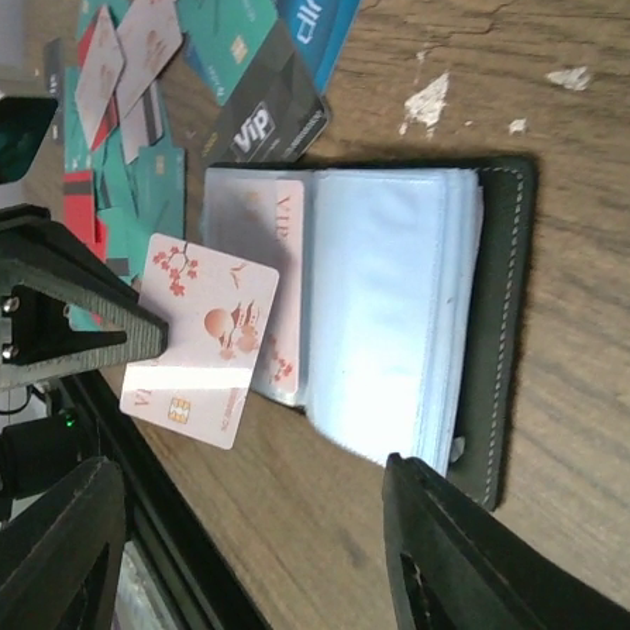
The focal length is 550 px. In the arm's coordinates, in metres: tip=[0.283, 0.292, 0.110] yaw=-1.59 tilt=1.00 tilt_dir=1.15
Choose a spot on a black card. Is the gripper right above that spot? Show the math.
Black card: pixel (276, 114)
Going straight down, the gripper lands at: (542, 396)
Offset right in the picture ≈ -0.112 m
Offset up in the picture ≈ 0.094 m
Picture right, in the arm's axes = (cos(yaw), sin(yaw)) = (cos(-1.59), sin(-1.59)) = (-0.019, -1.000)
Picture up, in the arm's axes = (-sin(yaw), cos(yaw)) = (1.000, -0.019)
Move = offset right * picture right + offset up * picture up = -0.112 * (-0.019, -1.000) + 0.094 * (1.000, -0.019) = (0.096, 0.110) m
New position = tip + move = (0.283, 0.292) + (0.096, 0.110) = (0.379, 0.402) m
Length of the move = sqrt(0.096^2 + 0.110^2) = 0.146 m
Lined up (within 0.02 m)? 0.146 >= 0.02, so no
